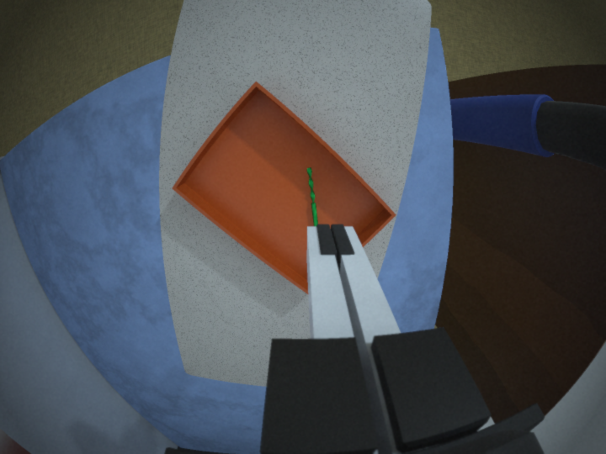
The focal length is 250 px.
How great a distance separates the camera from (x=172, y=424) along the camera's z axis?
453mm

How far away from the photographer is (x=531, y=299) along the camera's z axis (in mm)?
401

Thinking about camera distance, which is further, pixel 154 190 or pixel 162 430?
pixel 162 430

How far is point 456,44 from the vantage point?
92.3cm

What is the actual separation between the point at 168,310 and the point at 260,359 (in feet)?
0.505

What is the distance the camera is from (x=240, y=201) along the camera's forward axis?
251mm

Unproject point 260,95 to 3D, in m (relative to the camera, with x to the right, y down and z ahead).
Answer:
(-0.040, -0.124, 0.214)

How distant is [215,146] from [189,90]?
66 mm

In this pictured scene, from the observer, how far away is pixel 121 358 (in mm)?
349

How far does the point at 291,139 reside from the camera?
23.1 cm

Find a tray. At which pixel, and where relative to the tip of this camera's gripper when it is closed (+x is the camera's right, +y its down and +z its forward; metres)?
(273,184), offset (-0.044, -0.051, 0.102)

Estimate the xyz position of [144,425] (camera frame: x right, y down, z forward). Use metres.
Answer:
(-0.442, 0.554, 0.451)

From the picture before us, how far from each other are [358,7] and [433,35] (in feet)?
0.288

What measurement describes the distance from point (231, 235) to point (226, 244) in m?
0.035

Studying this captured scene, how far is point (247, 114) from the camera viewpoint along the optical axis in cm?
22.0

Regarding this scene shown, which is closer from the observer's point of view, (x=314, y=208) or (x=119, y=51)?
(x=314, y=208)

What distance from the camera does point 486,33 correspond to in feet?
2.877

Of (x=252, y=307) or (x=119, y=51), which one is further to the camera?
(x=119, y=51)
